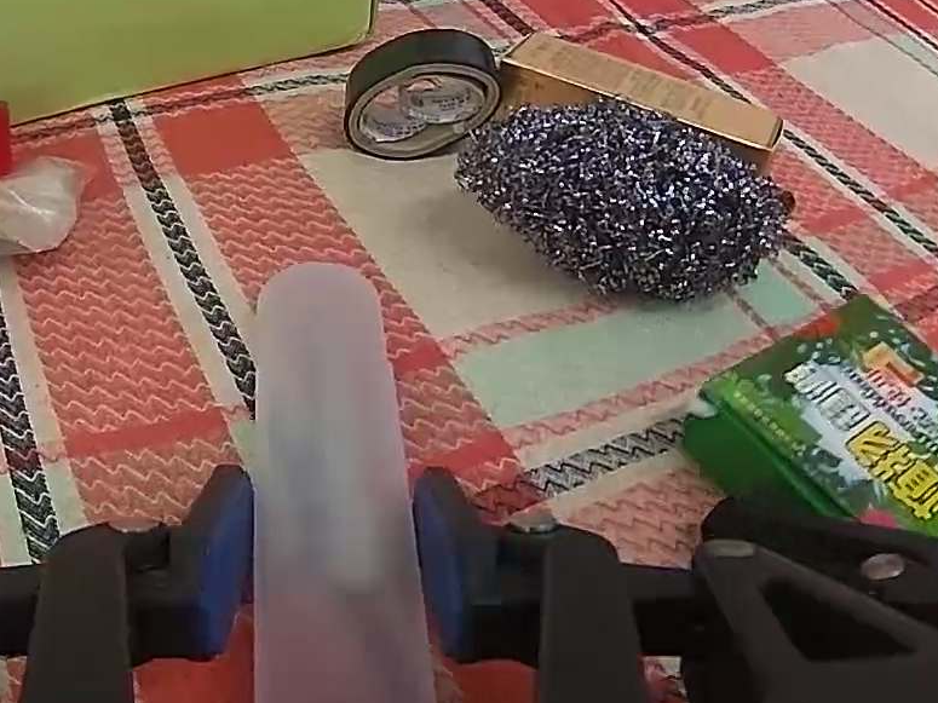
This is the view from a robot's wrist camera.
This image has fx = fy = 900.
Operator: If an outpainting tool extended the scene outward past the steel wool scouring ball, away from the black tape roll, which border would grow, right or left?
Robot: right
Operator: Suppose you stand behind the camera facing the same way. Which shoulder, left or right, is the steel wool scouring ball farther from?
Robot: left
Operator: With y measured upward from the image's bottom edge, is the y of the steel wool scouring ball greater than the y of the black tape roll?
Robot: no
